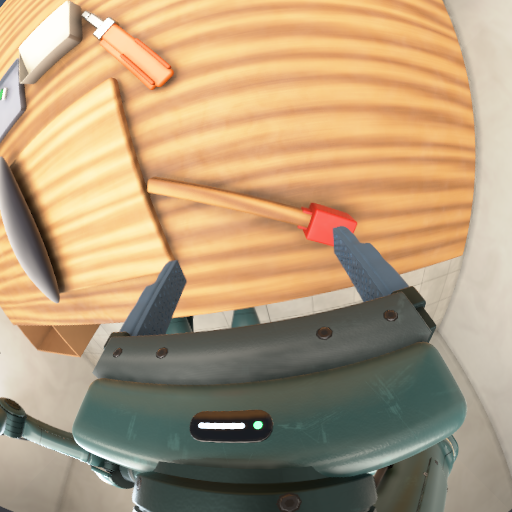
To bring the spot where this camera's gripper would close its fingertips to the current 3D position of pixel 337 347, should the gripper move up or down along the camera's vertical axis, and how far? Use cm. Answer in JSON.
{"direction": "down", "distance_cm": 2.4}

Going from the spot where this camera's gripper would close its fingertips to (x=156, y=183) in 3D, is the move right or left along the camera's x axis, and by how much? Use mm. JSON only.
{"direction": "left", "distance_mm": 157}

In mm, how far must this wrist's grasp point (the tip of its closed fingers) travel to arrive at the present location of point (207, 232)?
250

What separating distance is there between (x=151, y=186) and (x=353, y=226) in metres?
0.329

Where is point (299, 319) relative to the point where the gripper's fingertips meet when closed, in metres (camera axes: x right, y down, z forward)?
(0.014, 0.019, -0.089)

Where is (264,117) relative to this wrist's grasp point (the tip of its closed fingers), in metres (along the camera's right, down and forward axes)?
(0.014, -0.211, 0.137)

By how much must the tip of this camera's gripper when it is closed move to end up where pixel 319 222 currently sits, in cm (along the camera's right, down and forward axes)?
(9.7, -5.1, 17.1)

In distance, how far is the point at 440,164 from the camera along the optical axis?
0.306 metres

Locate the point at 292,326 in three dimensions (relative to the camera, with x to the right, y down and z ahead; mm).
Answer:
(11, 21, 62)

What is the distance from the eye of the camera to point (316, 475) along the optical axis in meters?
0.025

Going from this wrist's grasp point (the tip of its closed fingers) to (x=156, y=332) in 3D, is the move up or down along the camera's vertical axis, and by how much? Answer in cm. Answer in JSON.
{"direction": "down", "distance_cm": 4.2}

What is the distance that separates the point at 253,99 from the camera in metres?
0.275

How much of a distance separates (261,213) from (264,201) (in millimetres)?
19

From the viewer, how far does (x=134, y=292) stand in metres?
0.453

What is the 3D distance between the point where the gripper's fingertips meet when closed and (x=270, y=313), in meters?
1.354

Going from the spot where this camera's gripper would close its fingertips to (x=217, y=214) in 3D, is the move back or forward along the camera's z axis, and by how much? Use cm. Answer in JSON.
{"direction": "forward", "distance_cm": 21.5}

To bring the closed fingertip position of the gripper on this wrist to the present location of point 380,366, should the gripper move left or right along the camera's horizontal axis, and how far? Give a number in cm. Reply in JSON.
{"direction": "right", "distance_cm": 3.0}

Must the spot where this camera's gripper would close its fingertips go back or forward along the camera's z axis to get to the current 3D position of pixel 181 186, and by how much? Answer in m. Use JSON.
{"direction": "forward", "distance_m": 0.164}

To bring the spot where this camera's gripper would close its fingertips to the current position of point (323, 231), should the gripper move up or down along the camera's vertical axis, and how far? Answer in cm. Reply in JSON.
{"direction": "up", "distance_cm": 3.8}
